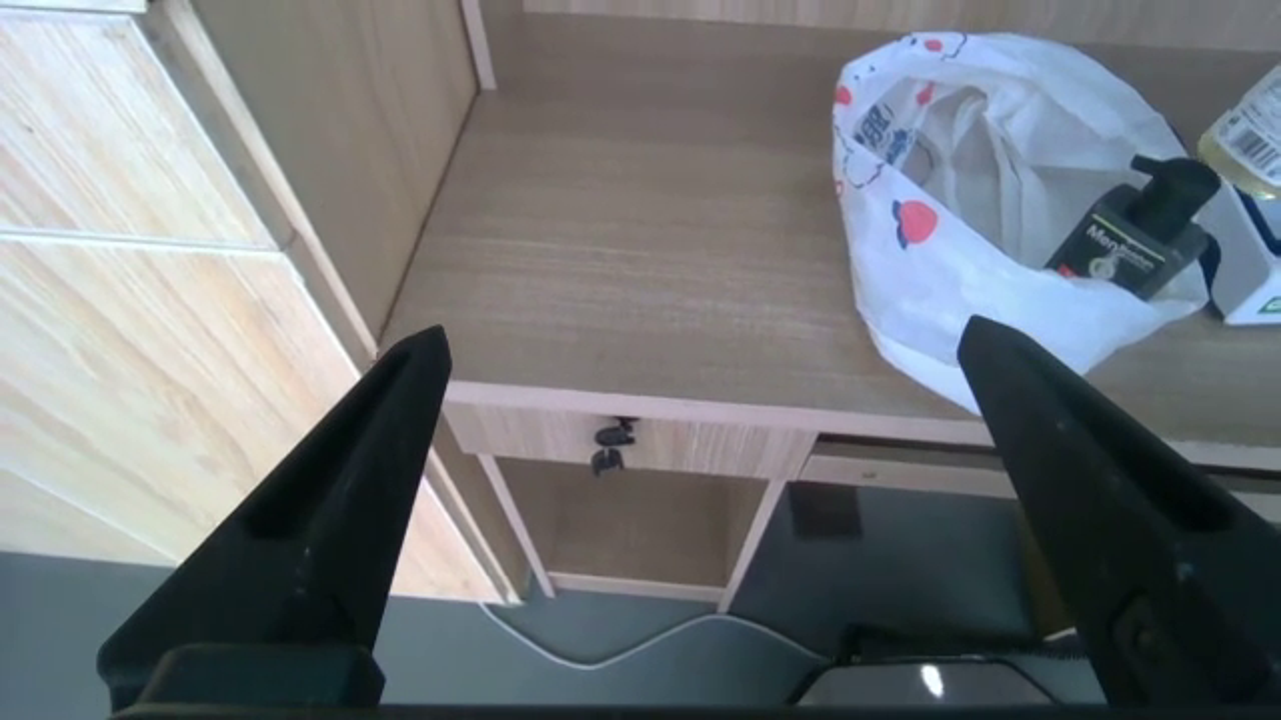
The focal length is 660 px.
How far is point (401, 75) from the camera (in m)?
0.46
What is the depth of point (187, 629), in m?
0.07
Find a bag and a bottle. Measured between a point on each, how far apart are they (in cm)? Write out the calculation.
Bag: at (989, 129), depth ≈ 57.8 cm
Bottle: at (1135, 241), depth ≈ 40.3 cm
Gap in the image plane ≈ 13.6 cm
Depth gap = 57.8 - 40.3 = 17.5 cm
Straight-line distance = sqrt(gap in the image plane^2 + depth gap^2) = sqrt(13.6^2 + 17.5^2) = 22.2 cm
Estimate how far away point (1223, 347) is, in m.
0.48
